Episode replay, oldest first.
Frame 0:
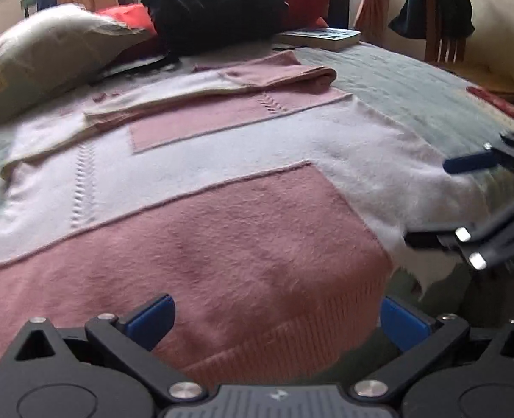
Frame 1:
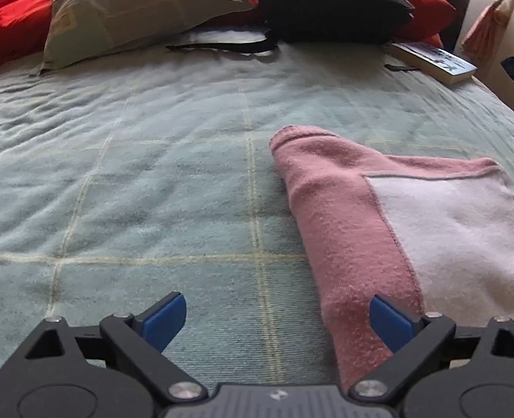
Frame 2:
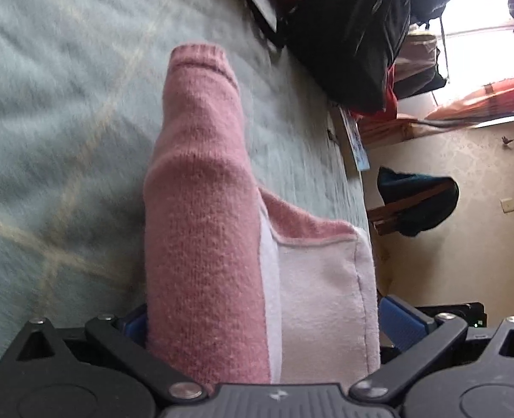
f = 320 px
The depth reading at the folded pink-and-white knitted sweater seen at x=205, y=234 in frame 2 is 4.6 inches.
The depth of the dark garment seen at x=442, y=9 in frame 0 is 39.7 inches.
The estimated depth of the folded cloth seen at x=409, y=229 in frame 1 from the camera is 8.0 inches.
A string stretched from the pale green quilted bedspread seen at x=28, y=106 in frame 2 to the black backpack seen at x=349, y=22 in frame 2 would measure 23.2 inches.
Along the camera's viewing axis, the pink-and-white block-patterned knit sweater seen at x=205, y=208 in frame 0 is 9.0 inches out.
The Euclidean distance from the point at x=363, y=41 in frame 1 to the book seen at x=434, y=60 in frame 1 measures 7.6 inches.
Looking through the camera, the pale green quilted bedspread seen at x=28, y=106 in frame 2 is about 5.0 inches away.
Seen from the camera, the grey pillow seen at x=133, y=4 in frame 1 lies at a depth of 20.0 inches.
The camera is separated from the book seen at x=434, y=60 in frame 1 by 25.4 inches.
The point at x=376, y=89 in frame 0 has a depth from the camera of 18.1 inches.
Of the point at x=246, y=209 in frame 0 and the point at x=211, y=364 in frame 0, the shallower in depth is the point at x=211, y=364 in frame 0.
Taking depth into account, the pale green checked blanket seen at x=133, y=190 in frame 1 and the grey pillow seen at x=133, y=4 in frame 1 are 19.0 inches apart.
